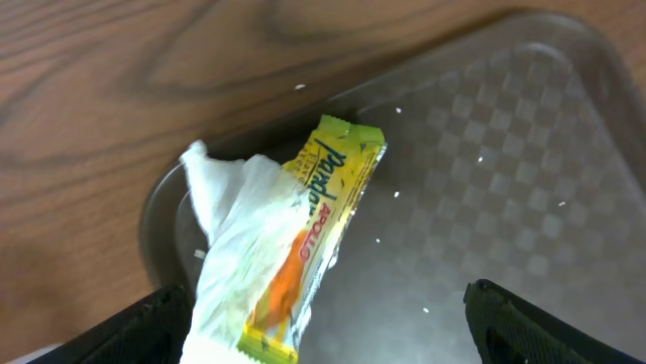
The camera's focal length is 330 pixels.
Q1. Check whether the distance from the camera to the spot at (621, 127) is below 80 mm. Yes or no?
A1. no

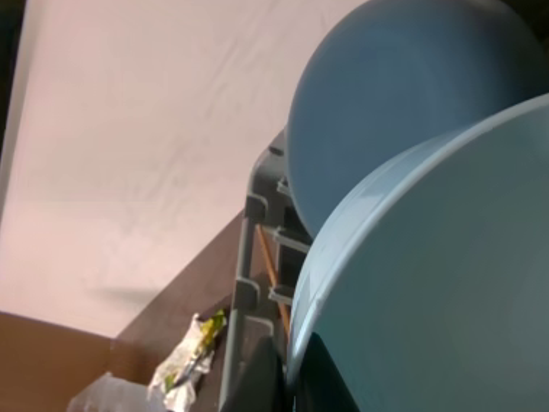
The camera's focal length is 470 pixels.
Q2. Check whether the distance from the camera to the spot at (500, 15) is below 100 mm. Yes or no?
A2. no

